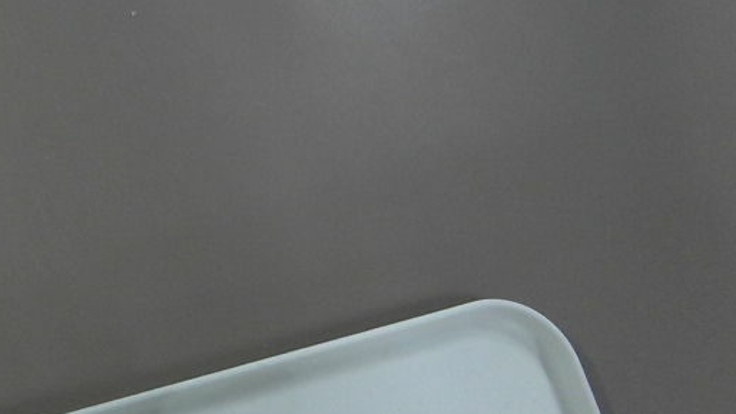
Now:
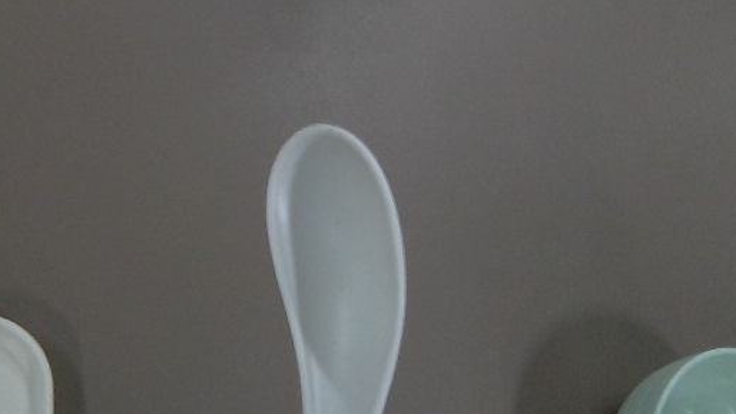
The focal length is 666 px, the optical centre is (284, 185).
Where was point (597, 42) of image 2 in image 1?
out of view
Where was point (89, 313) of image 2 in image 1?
[563, 285]
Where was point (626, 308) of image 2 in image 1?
out of view
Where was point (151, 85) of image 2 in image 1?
[534, 48]
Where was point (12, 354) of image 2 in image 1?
[515, 338]
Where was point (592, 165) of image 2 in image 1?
out of view
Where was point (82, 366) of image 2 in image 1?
[576, 340]
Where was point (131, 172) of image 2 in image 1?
[548, 138]
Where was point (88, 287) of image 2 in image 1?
[552, 260]
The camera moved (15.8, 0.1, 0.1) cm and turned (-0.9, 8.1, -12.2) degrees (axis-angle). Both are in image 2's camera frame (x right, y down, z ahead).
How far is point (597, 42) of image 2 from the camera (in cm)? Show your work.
Same point in image 1: out of view, so can't triangulate
Depth ≈ 45.4 cm
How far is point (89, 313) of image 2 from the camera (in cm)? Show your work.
Same point in image 1: (563, 285)
Lens distortion: small
Corrected for the turn = (563, 285) rotated by (0.9, -8.1, 12.2) degrees = (433, 314)
Disparity in x = 433 − 89 = 344 px
Pixels from centre = 433 − 284 = 149 px
Depth = (focal length × move right − pixels from centre × move ahead) / disparity = (666 × 15.8 − 149 × 0.1) / 344 = (10522.8 − 14.9) / 344 = 10507.9 / 344 = 30.5 cm
